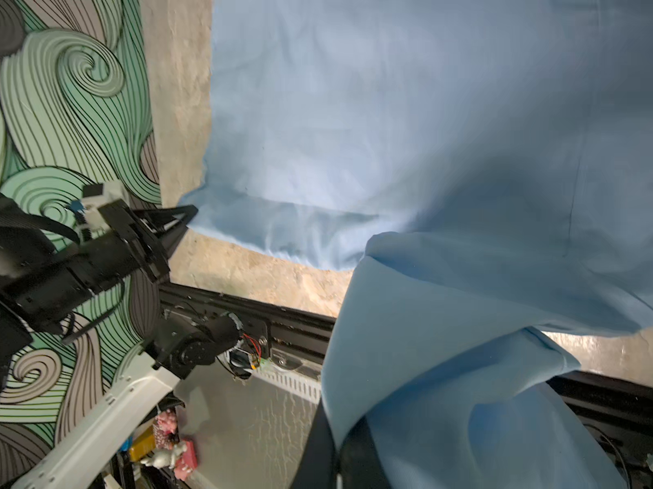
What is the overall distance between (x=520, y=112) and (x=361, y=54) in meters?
0.20

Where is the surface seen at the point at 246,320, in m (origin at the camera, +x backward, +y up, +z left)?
(-0.535, -0.136, 0.152)

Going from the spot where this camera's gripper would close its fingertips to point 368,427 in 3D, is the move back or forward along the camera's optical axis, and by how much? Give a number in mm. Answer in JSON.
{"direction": "back", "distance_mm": 18}

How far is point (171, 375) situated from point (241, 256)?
0.21 m

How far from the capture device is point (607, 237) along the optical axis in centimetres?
23.9

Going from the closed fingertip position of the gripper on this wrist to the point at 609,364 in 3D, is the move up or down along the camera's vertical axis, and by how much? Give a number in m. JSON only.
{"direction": "down", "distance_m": 0.058}

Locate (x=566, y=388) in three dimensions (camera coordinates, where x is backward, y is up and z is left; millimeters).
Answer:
(-272, -138, -245)

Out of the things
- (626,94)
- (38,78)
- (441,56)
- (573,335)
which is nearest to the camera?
(626,94)

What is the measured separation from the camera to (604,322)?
229mm

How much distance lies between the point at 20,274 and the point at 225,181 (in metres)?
0.30

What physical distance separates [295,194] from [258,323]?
237mm

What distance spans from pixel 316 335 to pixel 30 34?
0.76 m

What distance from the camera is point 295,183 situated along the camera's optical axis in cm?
43.1

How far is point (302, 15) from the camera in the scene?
15.23 inches

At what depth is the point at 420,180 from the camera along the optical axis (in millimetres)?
323

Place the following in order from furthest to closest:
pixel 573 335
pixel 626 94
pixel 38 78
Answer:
pixel 38 78 > pixel 573 335 > pixel 626 94

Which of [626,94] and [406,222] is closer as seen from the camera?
[626,94]

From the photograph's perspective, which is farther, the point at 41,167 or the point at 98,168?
the point at 98,168

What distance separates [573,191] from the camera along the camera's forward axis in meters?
0.25

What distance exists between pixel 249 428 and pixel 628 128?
2.351 ft

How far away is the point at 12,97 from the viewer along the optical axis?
1.735ft

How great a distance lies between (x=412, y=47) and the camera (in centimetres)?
30.7

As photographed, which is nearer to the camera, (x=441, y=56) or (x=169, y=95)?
(x=441, y=56)

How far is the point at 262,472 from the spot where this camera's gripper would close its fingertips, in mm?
644

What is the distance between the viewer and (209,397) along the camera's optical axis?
66.8 centimetres

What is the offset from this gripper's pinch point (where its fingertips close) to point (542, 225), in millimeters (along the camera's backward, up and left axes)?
(-168, 67, -211)

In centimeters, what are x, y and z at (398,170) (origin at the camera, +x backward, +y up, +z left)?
(-33.5, 8.6, -9.0)
